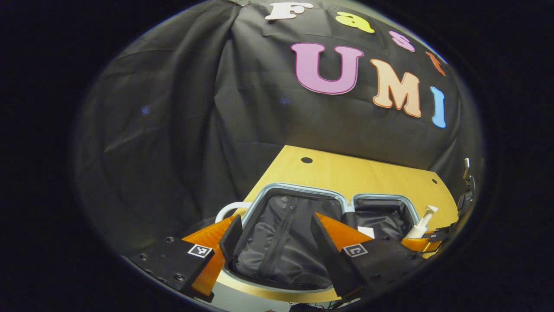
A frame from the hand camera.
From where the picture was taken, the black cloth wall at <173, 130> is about 45.8 cm away.
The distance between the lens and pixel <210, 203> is 77.0 cm.
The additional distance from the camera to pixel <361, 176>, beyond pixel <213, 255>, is 45.2 cm.
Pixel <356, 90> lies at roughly 46.8 cm from the camera.
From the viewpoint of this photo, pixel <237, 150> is 80.3 cm away.
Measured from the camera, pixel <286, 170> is 55.1 cm away.
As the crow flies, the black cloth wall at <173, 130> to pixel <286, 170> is 52.2 cm.
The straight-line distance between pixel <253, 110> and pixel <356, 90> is 51.6 cm.
